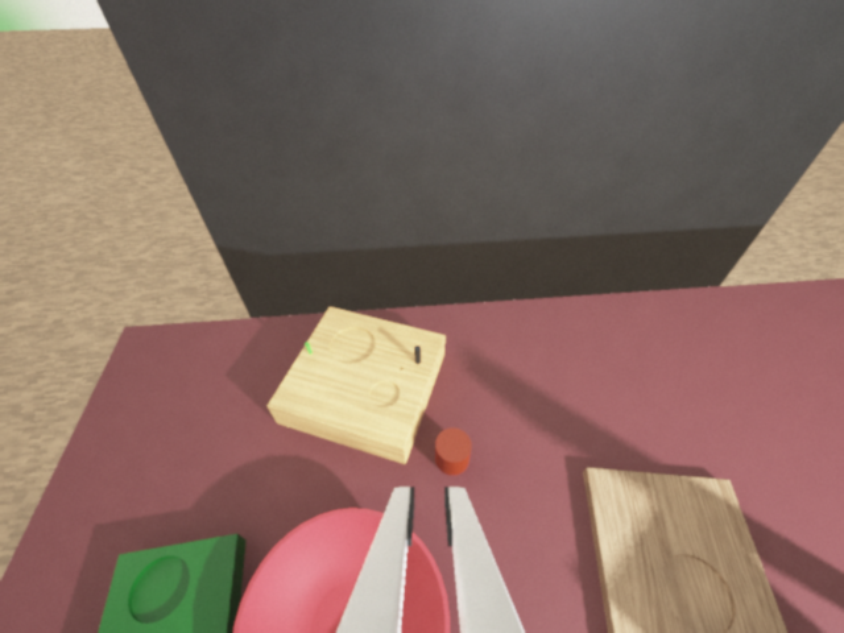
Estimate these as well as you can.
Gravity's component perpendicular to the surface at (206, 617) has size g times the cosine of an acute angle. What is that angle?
0 deg
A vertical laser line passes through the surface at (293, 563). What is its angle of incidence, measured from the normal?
55 deg
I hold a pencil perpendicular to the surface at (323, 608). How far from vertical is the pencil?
0 deg
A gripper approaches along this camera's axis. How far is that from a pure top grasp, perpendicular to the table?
41 deg
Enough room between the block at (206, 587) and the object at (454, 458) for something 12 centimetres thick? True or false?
true
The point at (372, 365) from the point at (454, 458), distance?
12 centimetres
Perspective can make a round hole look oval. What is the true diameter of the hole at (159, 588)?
4 centimetres
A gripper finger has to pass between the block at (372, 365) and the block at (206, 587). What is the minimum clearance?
10 centimetres
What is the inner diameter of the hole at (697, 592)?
5 centimetres
